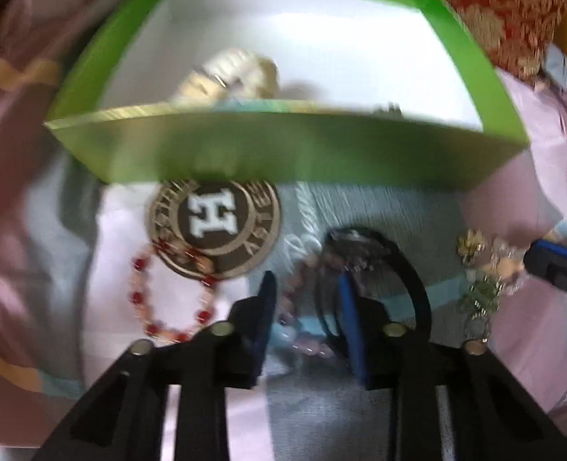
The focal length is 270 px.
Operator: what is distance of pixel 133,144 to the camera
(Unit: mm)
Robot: 117
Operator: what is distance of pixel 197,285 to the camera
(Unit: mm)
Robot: 144
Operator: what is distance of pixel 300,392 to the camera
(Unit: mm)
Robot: 127
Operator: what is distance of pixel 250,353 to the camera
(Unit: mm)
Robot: 75
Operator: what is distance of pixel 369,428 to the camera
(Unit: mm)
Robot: 119
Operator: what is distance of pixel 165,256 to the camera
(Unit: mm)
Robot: 147
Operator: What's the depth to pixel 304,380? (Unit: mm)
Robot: 129
